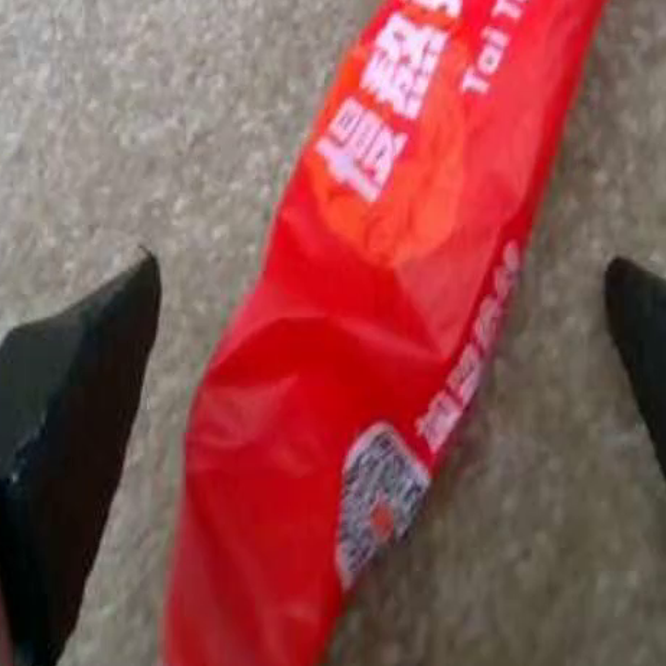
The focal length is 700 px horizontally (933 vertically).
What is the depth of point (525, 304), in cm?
14.5
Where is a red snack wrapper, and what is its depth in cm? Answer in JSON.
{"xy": [346, 368], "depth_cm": 11.9}
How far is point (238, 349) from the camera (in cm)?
12.3
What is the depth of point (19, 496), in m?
0.088
